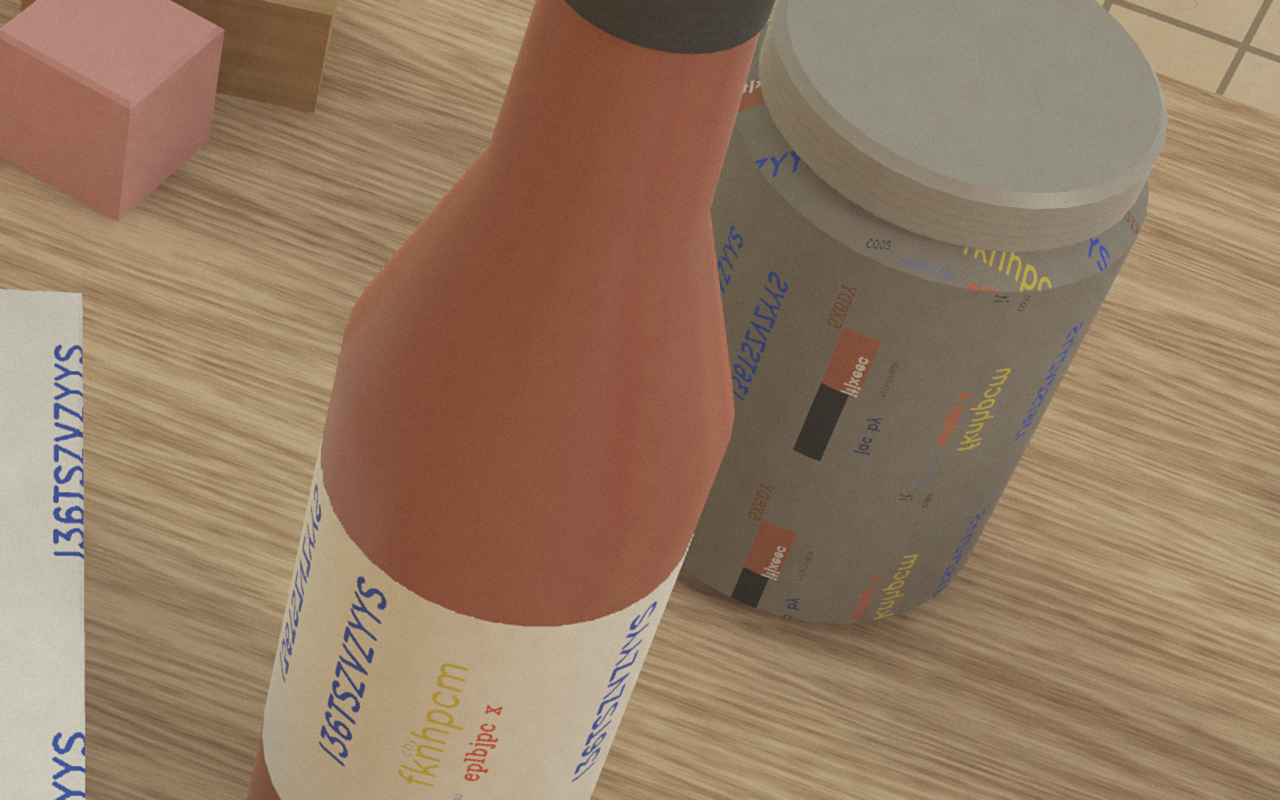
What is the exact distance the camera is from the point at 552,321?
334mm

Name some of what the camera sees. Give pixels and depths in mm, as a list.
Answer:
- jar [909,281]: 450 mm

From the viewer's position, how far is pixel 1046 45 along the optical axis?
47.2 cm

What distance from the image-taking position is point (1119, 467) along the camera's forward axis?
585 mm

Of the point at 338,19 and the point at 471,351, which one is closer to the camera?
the point at 471,351

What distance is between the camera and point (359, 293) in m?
0.56

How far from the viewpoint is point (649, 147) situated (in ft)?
1.04

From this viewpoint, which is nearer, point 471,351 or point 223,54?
point 471,351

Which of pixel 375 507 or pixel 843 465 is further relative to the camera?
pixel 843 465

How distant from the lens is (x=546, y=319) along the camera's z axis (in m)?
0.33

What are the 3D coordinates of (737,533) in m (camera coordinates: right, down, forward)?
(0.020, 0.028, 0.509)

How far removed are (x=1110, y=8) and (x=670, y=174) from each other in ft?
1.98

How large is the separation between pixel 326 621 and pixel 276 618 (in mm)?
116

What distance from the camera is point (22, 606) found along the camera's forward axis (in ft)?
1.36

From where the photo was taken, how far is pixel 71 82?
540mm

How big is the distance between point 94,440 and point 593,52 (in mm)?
243

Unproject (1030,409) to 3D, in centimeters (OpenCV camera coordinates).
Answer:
(7.8, 0.2, 49.1)

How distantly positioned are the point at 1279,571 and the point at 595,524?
27.3cm
